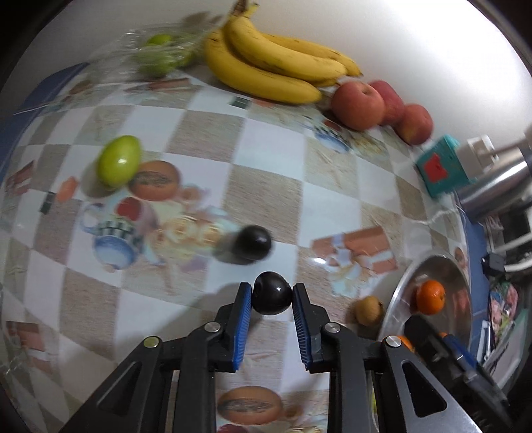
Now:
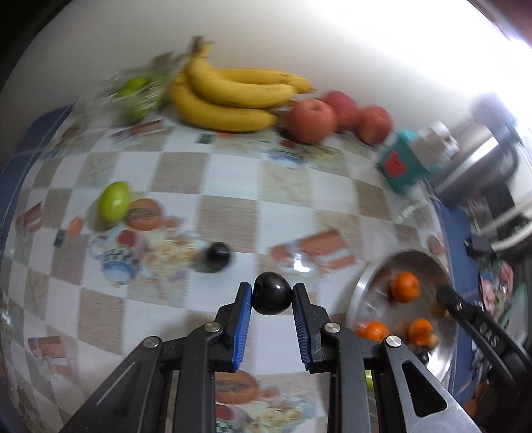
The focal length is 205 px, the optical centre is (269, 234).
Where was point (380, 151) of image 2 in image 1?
[417, 152]
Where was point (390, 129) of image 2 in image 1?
[431, 131]
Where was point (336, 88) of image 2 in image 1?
[383, 78]
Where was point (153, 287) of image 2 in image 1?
[158, 277]
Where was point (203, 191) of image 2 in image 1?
[234, 159]
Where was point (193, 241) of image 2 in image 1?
[217, 220]
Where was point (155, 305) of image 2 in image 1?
[159, 301]
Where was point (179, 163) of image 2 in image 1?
[206, 124]
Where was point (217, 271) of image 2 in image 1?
[249, 264]
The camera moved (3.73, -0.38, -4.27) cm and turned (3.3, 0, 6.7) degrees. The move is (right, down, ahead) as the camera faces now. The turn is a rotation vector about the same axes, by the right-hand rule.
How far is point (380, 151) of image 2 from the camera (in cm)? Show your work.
Same point in image 1: (417, 152)
Lens distortion: too large to triangulate
Estimated depth ≈ 33.8 cm
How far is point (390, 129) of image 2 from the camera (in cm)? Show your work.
Same point in image 1: (431, 131)
Lens distortion: too large to triangulate
Estimated depth ≈ 29.1 cm
